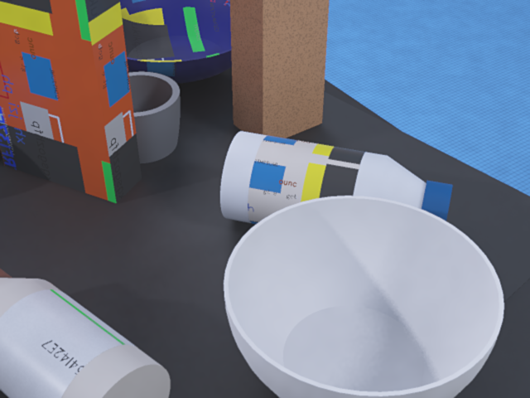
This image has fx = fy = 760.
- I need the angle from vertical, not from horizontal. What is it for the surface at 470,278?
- 14 deg.
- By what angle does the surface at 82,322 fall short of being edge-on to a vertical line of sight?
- 63 deg.
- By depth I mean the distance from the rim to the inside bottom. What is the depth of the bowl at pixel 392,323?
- 4.8 centimetres.
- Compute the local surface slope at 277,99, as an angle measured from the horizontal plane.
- 90 deg.
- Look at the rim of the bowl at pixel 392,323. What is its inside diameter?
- 11.0 centimetres.
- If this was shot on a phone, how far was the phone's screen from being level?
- 51 deg.
